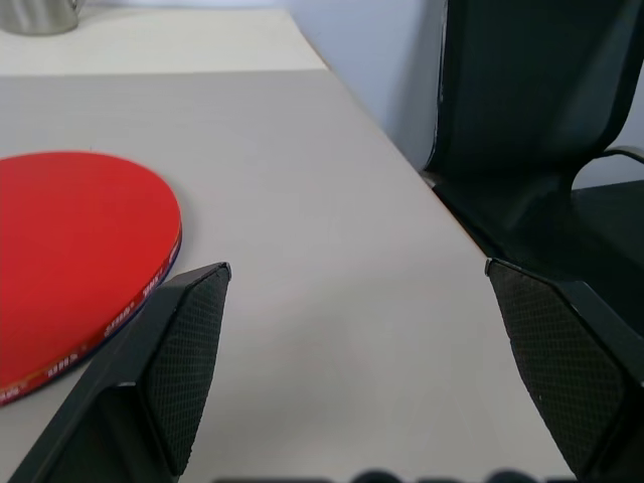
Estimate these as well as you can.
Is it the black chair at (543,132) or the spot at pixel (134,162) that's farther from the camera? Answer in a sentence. The black chair at (543,132) sits farther back.
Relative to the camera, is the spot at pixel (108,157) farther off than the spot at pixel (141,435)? Yes.
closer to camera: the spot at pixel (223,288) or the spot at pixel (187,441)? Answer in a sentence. The spot at pixel (187,441) is nearer.
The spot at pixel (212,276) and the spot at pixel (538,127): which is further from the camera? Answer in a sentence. The spot at pixel (538,127) is the more distant one.
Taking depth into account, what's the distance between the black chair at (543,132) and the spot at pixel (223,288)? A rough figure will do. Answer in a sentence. They're about 935 mm apart.
